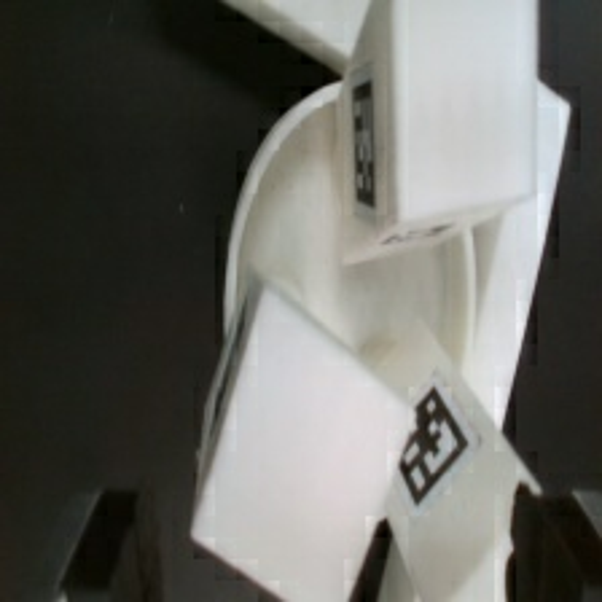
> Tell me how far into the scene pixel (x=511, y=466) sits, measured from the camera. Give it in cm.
That's 12.8 cm.
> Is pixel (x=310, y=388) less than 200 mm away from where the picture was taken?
Yep.
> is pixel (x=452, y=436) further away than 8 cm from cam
Yep.
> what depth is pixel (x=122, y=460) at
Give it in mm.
The camera is 190 mm from pixel (x=122, y=460).
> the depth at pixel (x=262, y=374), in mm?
Around 85 mm.
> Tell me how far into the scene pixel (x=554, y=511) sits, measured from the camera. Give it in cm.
7.5 cm or so.
